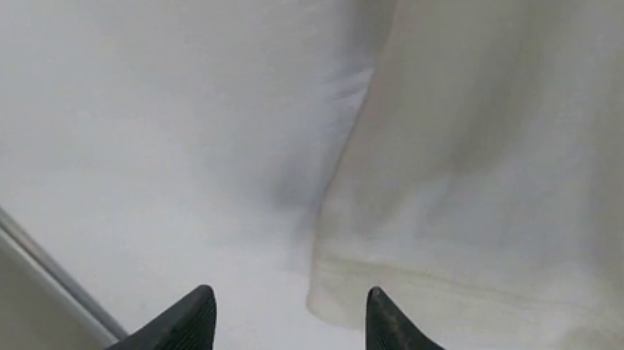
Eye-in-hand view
Q1. Compared with the jaws, is the cloth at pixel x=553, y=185 on the left or the right?
A1. Right.

Q2. After going 1 cm forward, am I still short of the cloth? Return a boolean.
A2. True

